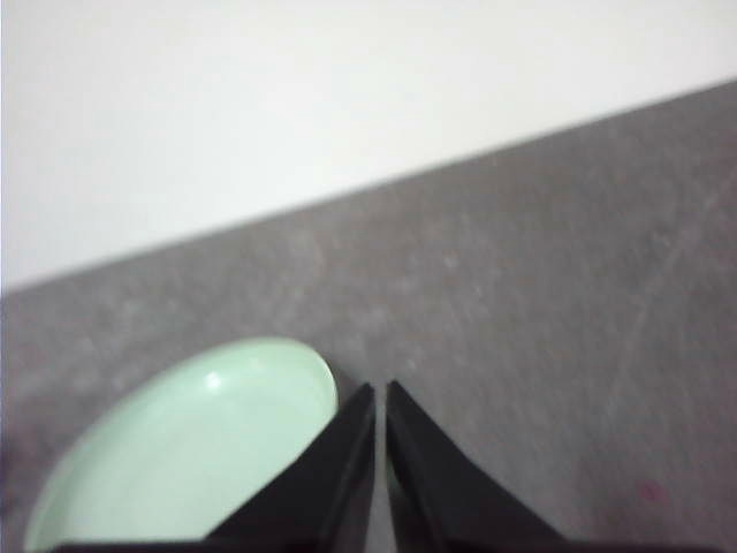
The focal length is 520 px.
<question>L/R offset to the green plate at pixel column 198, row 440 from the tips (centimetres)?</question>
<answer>left: 12.8 cm</answer>
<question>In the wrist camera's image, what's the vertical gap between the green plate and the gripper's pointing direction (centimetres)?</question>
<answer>down: 17.3 cm</answer>
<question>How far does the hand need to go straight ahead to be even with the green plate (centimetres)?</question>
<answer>20.0 cm</answer>
